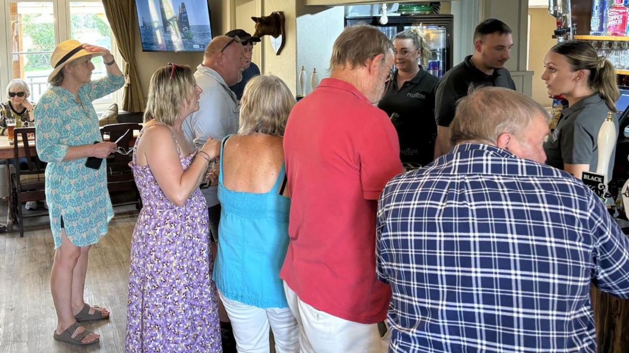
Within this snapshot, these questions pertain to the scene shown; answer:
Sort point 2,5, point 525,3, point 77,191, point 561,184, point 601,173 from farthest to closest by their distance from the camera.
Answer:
point 2,5, point 525,3, point 77,191, point 601,173, point 561,184

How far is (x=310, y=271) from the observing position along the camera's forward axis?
1884mm

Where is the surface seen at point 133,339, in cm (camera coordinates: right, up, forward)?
(-81, -73, 276)

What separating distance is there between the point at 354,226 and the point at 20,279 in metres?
3.42

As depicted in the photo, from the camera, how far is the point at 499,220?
1322mm

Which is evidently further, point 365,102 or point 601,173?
point 601,173

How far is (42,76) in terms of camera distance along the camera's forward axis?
8133 mm

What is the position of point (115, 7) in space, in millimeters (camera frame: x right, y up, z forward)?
(-2540, 2158, 7898)

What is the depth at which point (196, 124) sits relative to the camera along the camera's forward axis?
10.4 feet

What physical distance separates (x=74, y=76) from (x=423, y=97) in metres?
1.99

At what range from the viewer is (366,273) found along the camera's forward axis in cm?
183

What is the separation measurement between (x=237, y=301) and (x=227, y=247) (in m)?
0.21

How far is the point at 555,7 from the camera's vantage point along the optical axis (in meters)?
4.15

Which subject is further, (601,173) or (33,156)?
(33,156)

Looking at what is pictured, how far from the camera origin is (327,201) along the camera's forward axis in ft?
6.00

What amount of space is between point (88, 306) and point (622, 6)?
3.87 meters

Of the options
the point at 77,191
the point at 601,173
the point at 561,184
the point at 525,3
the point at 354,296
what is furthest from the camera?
the point at 525,3

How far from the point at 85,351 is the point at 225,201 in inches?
61.4

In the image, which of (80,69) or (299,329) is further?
(80,69)

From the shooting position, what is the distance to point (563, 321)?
1.33 metres

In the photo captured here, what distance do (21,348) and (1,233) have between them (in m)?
2.64

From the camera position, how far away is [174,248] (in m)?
2.60

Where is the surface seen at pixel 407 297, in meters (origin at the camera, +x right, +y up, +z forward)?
(0.22, -0.28, 1.46)
